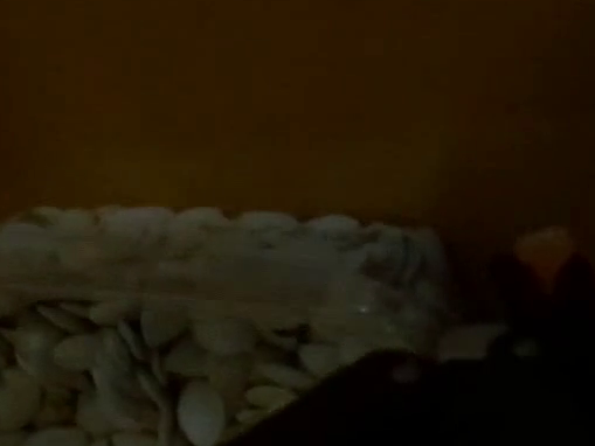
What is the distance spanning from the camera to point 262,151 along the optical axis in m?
0.231

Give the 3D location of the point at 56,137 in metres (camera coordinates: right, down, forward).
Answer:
(-0.069, -0.025, 0.256)

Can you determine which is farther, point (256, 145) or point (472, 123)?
point (256, 145)

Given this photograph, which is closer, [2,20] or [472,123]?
[472,123]

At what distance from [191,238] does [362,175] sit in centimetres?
4.9

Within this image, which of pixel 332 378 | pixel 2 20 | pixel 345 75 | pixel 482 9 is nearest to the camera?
pixel 332 378

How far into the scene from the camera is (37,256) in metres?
0.243

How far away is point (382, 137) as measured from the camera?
21.5 cm

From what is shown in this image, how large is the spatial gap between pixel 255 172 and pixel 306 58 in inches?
1.49

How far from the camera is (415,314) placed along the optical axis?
0.200 metres

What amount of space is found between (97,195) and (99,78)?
0.125ft

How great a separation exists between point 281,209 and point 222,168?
20 millimetres

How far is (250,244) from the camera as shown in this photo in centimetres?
22.1

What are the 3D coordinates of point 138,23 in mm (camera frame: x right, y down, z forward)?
(-41, -52, 226)

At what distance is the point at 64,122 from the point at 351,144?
0.283 feet

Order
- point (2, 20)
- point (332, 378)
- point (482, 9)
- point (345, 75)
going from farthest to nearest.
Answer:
point (2, 20) > point (345, 75) > point (482, 9) > point (332, 378)

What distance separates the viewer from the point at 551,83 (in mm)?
192

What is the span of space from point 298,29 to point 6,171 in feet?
0.365

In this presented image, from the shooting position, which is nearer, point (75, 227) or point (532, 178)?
point (532, 178)

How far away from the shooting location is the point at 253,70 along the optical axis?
220mm

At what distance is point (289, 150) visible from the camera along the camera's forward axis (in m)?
0.228

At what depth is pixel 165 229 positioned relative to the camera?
0.240 m

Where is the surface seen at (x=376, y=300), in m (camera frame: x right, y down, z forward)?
(0.018, 0.018, 0.194)
